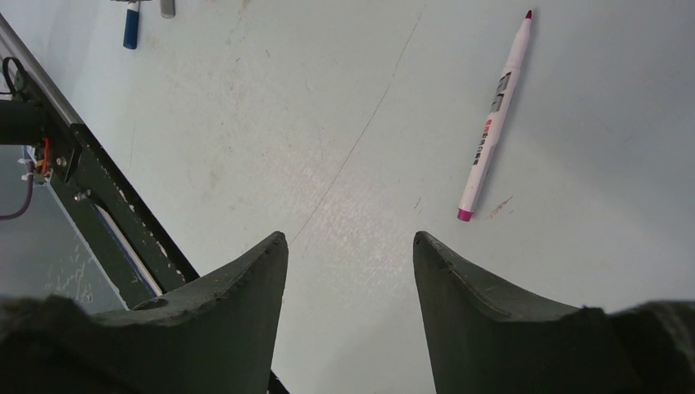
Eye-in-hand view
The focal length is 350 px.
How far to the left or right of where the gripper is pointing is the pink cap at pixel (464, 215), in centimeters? right: 8 centimeters
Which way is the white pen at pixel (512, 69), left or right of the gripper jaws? right
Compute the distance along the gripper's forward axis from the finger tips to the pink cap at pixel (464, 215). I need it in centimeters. 6 centimeters
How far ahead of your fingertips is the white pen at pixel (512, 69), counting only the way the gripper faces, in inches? 4 inches
